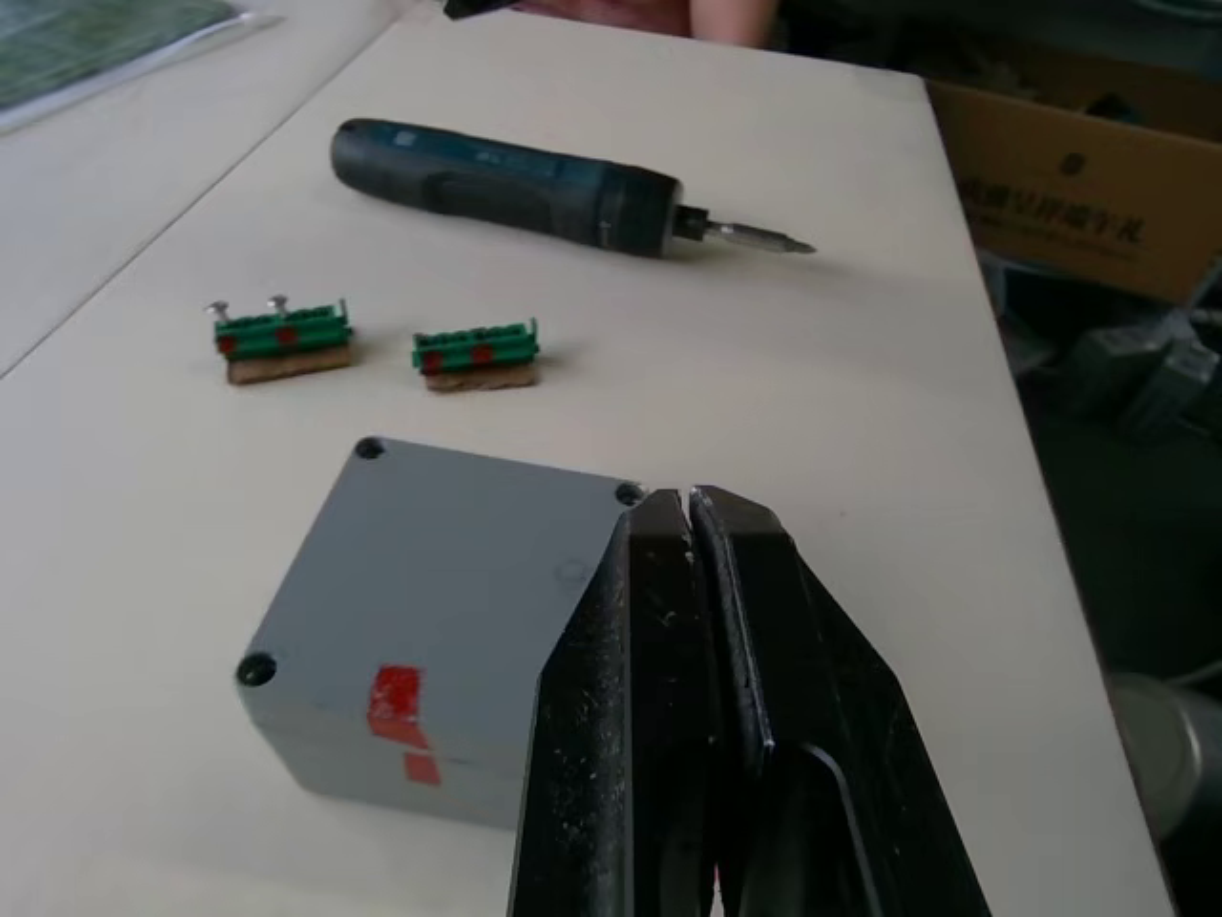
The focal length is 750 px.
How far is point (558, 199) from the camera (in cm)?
32.0
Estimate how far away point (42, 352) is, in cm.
27.8
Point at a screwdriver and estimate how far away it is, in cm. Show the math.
Location: (592, 201)
Edges: (330, 150), (812, 246)
Size in the image = √((812 − 330)² + (246 − 150)²) = 491 px
Actual size ≈ 22.2 cm
Depth = focal length × actual size / size in the image = 750 × 22.2 / 491 = 33.9 cm
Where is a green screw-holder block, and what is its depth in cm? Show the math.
Location: (451, 352)
Edges: (414, 356), (535, 340)
Size in the image = √((535 − 414)² + (356 − 340)²) = 122 px
Actual size ≈ 4.5 cm
Depth = focal length × actual size / size in the image = 750 × 4.5 / 122 = 27.7 cm
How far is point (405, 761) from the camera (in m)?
0.15
